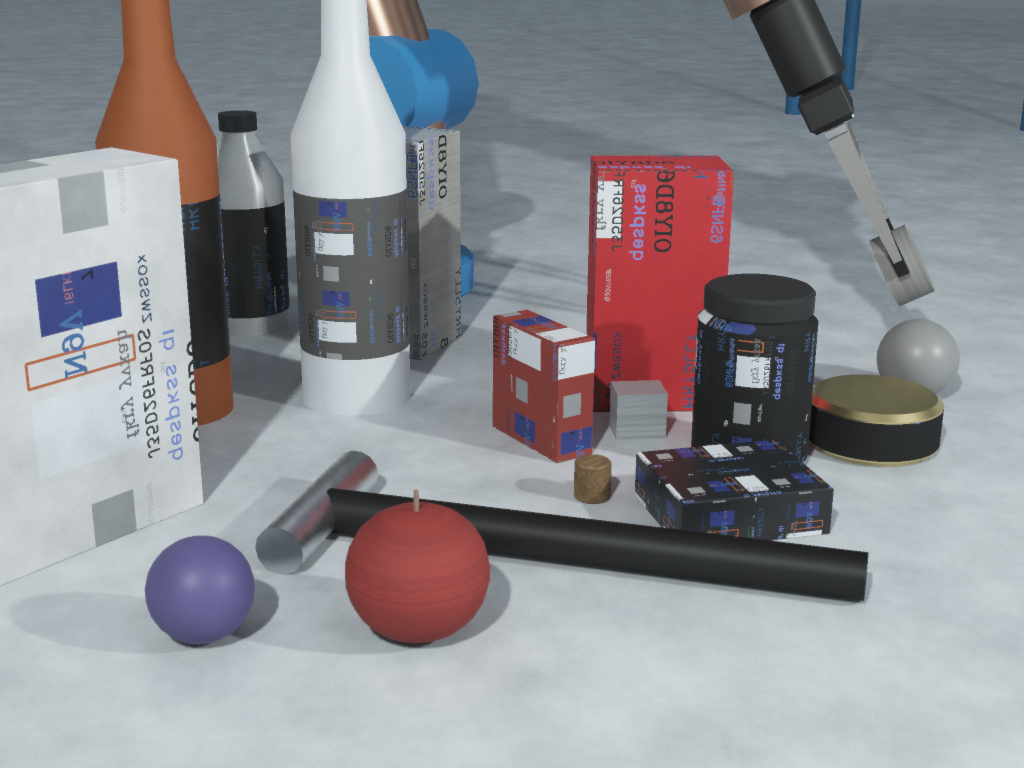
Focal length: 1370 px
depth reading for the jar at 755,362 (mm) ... 808
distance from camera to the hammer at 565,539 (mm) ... 712
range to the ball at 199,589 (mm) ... 619
